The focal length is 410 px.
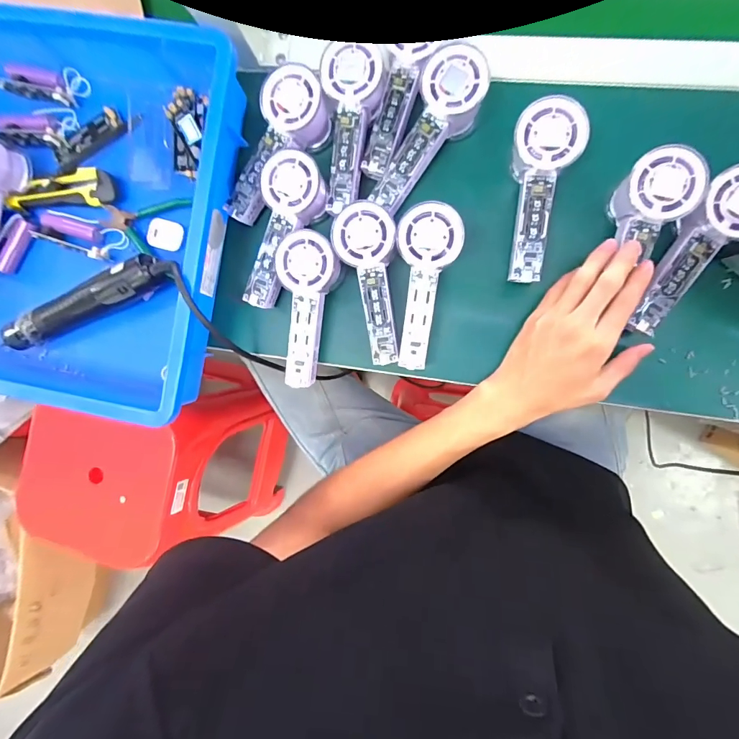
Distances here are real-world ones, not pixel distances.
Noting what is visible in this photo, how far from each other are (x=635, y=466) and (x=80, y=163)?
130.1cm

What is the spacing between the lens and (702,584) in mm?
1068

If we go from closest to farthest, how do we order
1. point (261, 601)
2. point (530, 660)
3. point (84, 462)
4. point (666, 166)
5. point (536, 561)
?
point (530, 660) < point (261, 601) < point (536, 561) < point (666, 166) < point (84, 462)

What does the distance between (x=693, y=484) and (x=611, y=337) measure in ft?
3.42

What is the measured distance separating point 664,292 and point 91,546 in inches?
38.94

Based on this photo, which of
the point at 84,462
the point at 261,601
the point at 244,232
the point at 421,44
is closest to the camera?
the point at 261,601

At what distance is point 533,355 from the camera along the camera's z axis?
1.193ft

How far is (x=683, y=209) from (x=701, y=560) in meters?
1.14

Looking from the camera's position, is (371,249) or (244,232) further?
(244,232)

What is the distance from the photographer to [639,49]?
0.37 meters

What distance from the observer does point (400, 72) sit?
1.250 feet

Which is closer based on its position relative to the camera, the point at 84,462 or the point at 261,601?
the point at 261,601

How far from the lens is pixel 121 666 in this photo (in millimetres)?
196

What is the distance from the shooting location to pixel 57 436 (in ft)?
2.48

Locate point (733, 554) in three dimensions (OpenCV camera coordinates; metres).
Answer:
(0.924, 0.470, 1.047)

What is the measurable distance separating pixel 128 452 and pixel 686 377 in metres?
0.84

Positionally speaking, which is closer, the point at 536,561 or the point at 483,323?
the point at 536,561

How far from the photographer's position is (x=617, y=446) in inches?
21.66

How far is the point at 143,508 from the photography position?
768 millimetres

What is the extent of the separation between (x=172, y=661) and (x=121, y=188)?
46.0 centimetres

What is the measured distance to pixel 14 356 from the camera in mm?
488

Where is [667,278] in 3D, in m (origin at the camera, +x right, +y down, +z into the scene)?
(0.261, -0.080, 0.362)

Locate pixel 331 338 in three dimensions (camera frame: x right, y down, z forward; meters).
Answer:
(-0.042, -0.033, 0.446)
